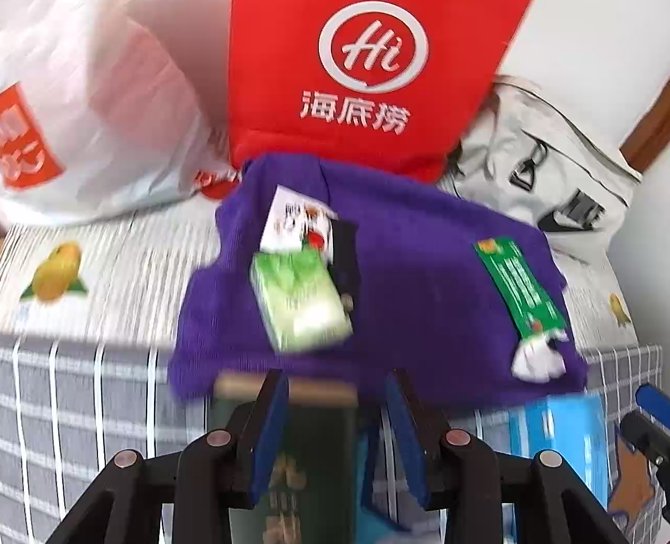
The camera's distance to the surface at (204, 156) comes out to 287 millimetres.
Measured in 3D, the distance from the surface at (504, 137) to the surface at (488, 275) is 161 millimetres.
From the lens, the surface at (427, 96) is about 243 millimetres away.
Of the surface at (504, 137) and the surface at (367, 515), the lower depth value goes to the surface at (367, 515).
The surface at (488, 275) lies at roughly 313 millimetres from the camera.
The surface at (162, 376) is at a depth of 183 millimetres.
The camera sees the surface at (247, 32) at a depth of 188 millimetres.
